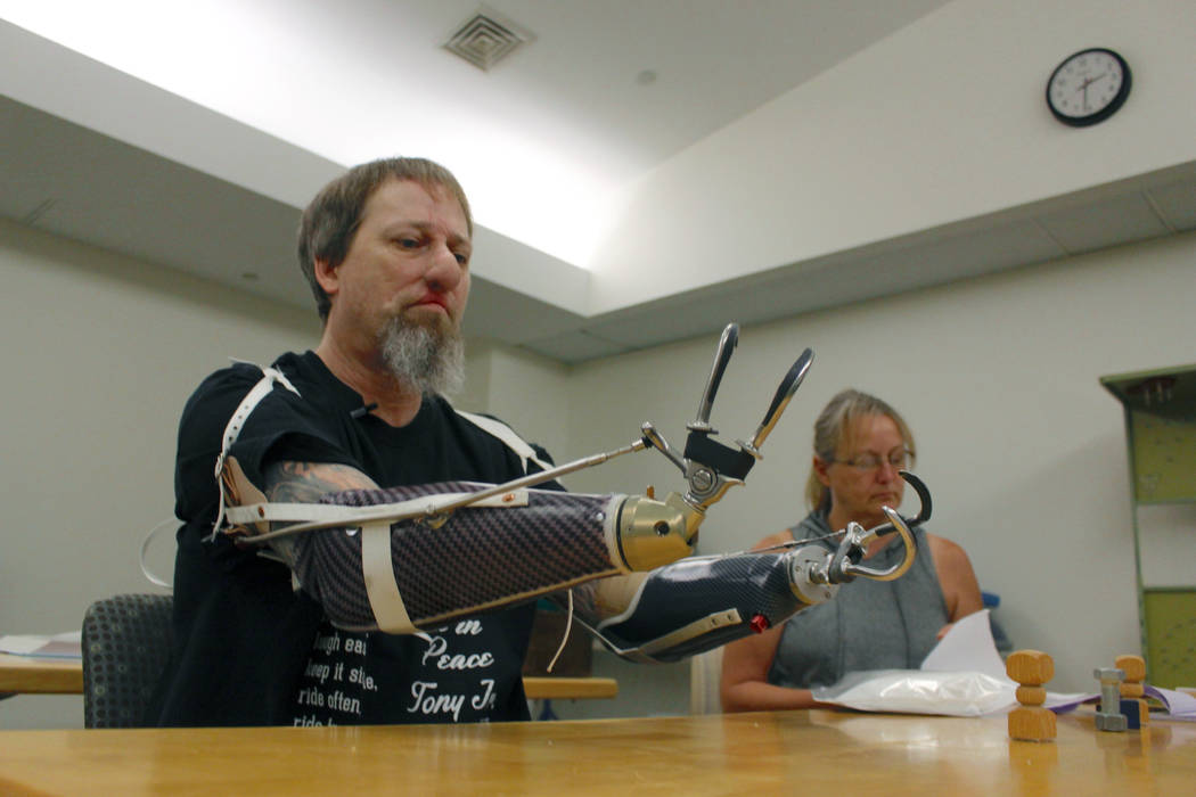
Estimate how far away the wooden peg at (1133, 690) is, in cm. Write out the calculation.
Opposite edges: (1130, 655), (1142, 726)
Real size: about 9.1 cm
Size in the image = sqrt((1142 - 1130)^2 + (726 - 655)^2) = 72 px
Focal length: about 910 px
Depth = focal length * real size / size in the image = 910 * 9.1 / 72 = 115.0 cm
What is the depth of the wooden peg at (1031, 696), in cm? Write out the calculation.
Opposite edges: (1030, 650), (1032, 742)
Real size: about 9.4 cm
Size in the image = sqrt((1032 - 1030)^2 + (742 - 650)^2) = 92 px
Depth = focal length * real size / size in the image = 910 * 9.4 / 92 = 93.0 cm
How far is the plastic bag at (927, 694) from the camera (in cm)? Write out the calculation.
Opposite edges: (814, 691), (1015, 695)
Real size: about 27.3 cm
Size in the image = sqrt((1015 - 814)^2 + (695 - 691)^2) = 201 px
Depth = focal length * real size / size in the image = 910 * 27.3 / 201 = 123.6 cm
